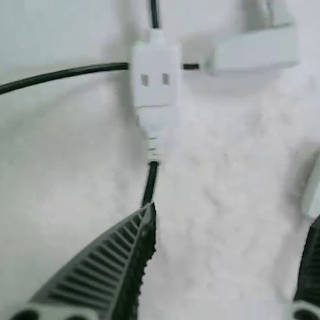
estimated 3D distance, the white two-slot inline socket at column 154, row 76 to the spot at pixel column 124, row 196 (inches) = 3.6
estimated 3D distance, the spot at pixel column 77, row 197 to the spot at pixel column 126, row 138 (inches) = 2.3
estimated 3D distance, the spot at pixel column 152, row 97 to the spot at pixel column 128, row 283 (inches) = 4.3
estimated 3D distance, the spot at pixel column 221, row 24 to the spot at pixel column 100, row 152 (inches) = 4.5
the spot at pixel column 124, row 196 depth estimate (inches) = 8.6
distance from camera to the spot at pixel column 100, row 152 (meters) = 0.212
